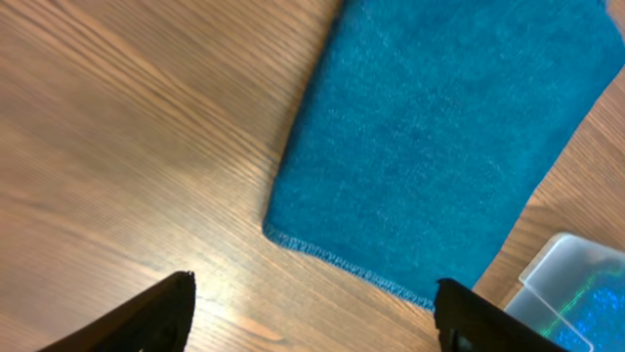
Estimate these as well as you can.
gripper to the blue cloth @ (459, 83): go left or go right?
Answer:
right
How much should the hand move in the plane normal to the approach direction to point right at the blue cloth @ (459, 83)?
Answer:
right by 111 millimeters / up by 30 millimeters
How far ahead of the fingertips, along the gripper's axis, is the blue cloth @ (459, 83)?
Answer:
~177 millimeters
